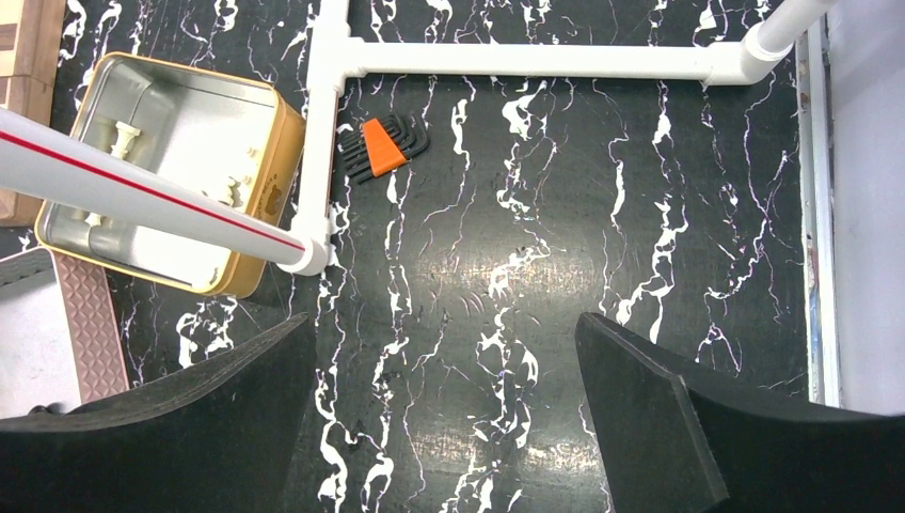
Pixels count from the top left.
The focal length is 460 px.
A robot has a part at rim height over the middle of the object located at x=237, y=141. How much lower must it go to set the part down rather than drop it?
~5 cm
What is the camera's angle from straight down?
~11 deg
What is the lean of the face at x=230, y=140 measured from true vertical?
~88 deg
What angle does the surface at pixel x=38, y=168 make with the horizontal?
~84 deg
